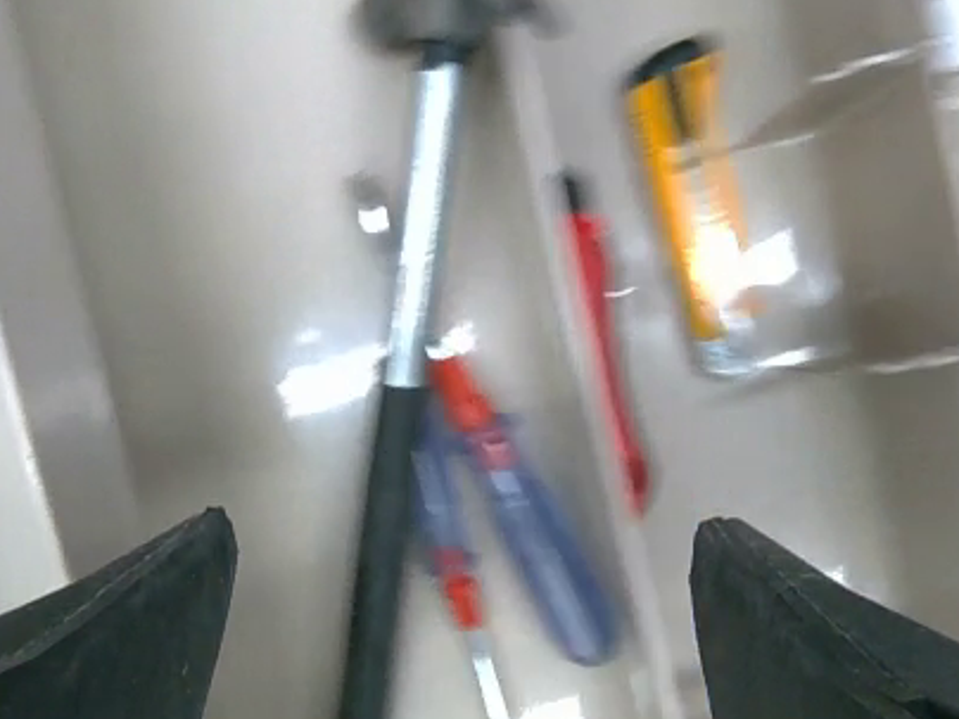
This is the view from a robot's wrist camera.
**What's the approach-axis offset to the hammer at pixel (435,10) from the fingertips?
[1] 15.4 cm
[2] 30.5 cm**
[1] 15.4 cm

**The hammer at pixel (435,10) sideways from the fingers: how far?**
Left by 1.2 cm

